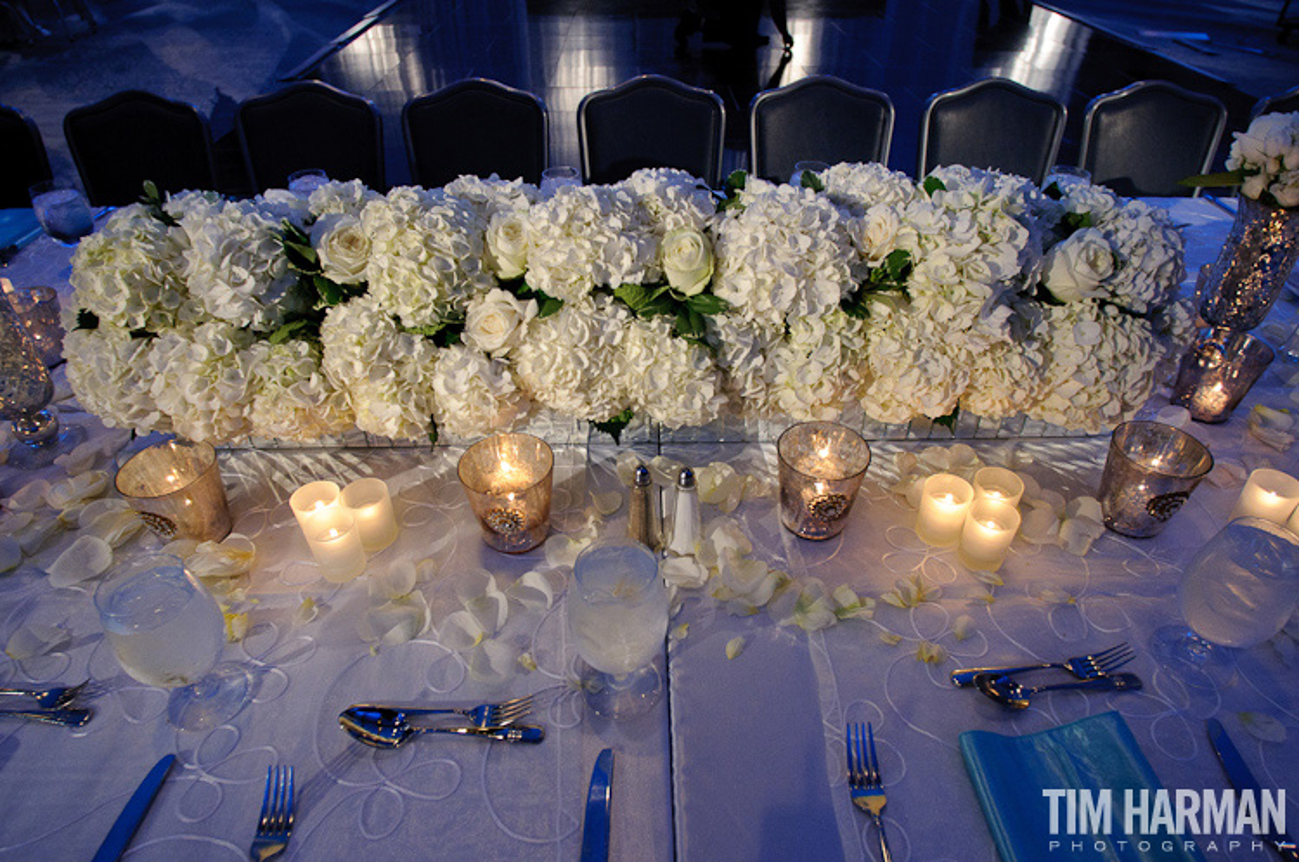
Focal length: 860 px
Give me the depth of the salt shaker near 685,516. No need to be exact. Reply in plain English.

The distance from the camera to the salt shaker near 685,516 is 98 centimeters.

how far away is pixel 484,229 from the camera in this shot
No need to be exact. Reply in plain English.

From the lens, pixel 484,229 is about 93 centimeters away.

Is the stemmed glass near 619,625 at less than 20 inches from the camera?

no

